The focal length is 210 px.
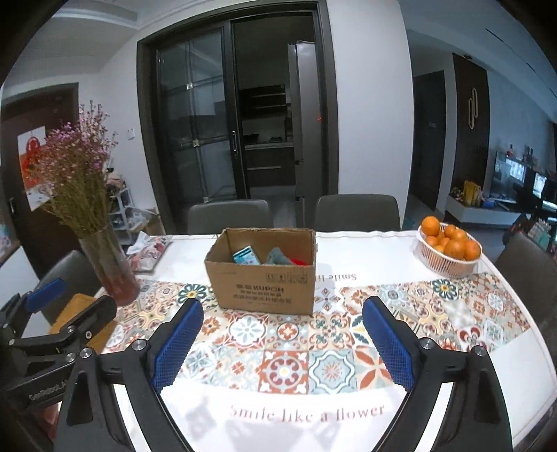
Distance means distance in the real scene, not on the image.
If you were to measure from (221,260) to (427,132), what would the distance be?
11.358 feet

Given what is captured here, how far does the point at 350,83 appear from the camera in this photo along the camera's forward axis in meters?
1.121

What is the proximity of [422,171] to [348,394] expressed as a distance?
3544mm

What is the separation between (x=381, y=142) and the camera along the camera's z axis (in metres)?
1.313

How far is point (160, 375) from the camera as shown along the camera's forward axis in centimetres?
6.3

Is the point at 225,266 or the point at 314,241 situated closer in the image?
the point at 225,266

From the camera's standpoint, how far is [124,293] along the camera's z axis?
0.503 meters

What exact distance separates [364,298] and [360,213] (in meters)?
0.430

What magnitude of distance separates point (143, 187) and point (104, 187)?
1.496m

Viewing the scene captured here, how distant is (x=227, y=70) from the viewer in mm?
1191

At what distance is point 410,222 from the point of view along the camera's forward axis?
228.6 cm

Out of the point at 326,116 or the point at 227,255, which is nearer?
the point at 227,255

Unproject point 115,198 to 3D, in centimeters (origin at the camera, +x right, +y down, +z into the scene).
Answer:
(-149.8, -36.6, 147.5)

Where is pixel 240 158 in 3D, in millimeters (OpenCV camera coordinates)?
(-324, -631, 1559)

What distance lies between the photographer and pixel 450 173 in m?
2.047

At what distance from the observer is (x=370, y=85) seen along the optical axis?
1.106 m

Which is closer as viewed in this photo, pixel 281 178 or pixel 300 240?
pixel 300 240
